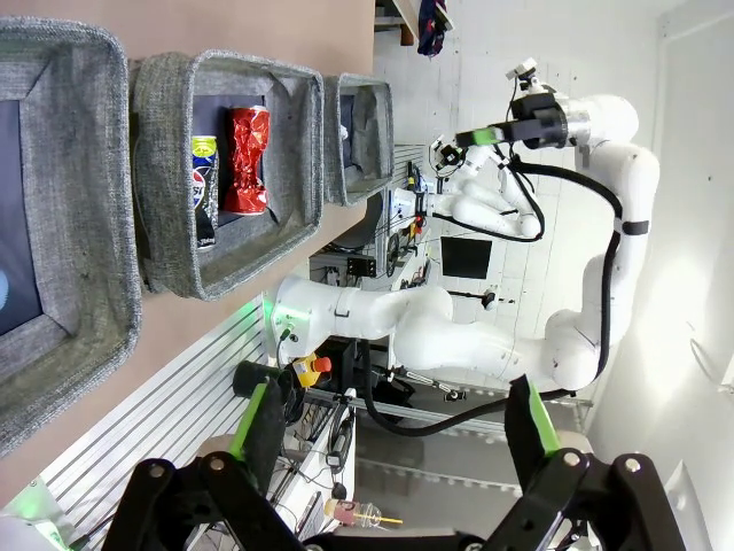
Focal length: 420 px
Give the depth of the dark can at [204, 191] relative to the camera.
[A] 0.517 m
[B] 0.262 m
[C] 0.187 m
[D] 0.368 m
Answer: [D]
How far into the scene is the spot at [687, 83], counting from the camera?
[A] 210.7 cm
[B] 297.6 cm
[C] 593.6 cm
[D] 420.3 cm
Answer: [A]
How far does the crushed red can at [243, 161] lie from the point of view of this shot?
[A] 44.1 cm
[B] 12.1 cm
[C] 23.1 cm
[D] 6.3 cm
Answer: [A]
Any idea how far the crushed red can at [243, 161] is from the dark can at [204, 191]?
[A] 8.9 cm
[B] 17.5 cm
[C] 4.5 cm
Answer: [A]
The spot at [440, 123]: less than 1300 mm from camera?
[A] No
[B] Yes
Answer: [A]
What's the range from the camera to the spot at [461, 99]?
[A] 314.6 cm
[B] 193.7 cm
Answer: [A]
